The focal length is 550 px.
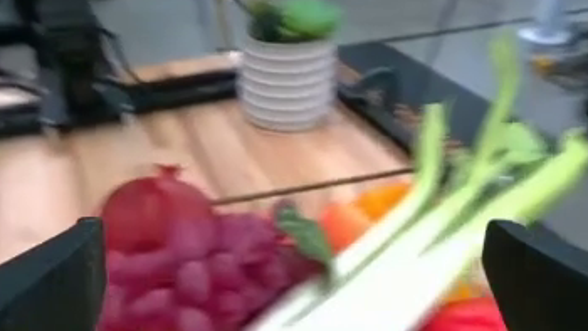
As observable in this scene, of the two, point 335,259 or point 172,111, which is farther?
point 172,111

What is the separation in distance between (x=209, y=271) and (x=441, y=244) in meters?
0.140

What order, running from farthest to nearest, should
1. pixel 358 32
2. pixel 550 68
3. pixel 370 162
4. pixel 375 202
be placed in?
pixel 358 32 > pixel 550 68 > pixel 370 162 > pixel 375 202

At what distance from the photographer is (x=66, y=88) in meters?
0.724

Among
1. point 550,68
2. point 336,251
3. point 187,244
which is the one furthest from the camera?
point 550,68

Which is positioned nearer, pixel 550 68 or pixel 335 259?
pixel 335 259

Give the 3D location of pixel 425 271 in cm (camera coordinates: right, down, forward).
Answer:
(7.0, 5.6, 30.1)

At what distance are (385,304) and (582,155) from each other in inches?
6.60

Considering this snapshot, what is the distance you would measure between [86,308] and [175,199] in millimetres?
189

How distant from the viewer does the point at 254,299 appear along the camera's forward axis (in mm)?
270

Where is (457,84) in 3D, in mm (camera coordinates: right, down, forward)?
(851, -424, 2912)

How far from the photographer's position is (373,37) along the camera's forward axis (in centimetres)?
350.8

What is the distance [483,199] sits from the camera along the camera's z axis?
344mm

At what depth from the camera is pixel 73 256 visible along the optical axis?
8.6 cm

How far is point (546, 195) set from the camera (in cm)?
33.9

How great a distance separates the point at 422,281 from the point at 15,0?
3.194 feet

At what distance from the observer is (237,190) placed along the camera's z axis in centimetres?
63.1

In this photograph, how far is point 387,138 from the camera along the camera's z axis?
0.743 m

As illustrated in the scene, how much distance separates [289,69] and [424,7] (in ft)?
12.026

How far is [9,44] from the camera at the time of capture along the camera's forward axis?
3.156 ft

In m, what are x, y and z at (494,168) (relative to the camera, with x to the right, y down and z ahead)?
(0.125, 0.002, 0.352)

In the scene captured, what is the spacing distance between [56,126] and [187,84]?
0.212 meters

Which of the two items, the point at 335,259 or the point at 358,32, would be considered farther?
the point at 358,32
